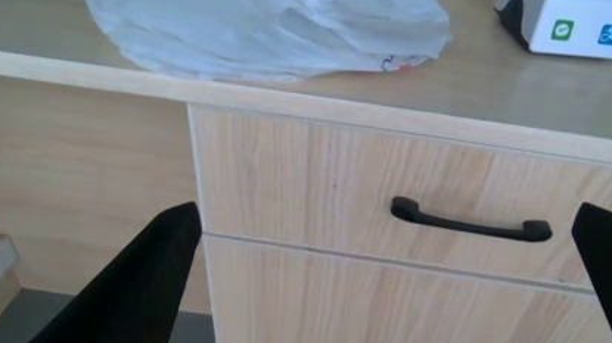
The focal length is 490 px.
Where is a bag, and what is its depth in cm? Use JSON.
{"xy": [252, 21], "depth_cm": 33.1}
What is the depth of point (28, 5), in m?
0.401
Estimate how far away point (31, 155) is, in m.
1.074
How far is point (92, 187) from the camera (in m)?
1.124
